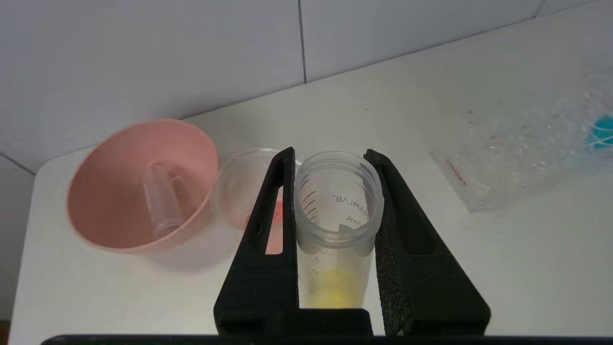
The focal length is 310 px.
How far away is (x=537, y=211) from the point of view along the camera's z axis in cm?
33.9

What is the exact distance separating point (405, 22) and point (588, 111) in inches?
10.46

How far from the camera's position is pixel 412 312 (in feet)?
0.210

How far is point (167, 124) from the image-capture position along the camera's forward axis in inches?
13.74

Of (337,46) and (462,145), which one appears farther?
(337,46)

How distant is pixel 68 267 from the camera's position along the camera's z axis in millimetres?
349

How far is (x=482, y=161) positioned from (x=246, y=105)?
1.050 ft

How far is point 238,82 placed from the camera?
0.426m

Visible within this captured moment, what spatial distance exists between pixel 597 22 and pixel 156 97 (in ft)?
2.214

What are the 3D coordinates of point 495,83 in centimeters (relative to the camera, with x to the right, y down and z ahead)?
(27.4, -12.4, 43.6)

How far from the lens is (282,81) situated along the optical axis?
45.1 centimetres

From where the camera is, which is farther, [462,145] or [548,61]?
[548,61]

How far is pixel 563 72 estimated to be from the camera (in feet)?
1.437

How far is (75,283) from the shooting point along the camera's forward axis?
1.108ft

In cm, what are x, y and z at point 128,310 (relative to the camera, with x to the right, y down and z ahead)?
(-18.3, 14.6, 31.9)

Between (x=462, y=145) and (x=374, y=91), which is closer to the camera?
(x=462, y=145)

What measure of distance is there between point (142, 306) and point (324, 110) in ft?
1.055

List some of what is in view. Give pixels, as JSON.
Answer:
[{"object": "beaker", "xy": [237, 191]}, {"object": "empty clear tube", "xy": [161, 208]}]
